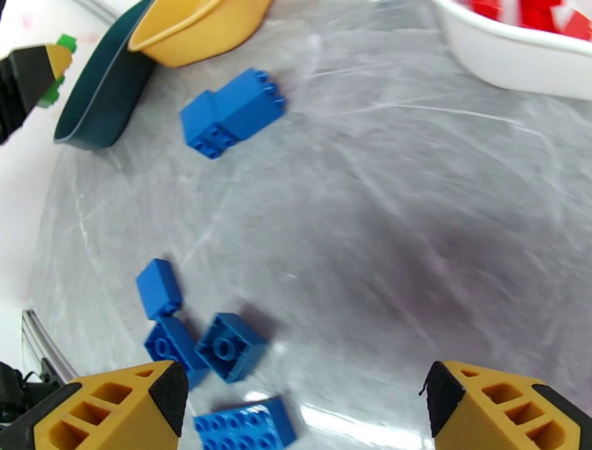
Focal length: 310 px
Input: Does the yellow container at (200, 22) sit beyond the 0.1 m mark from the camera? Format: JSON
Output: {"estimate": true}
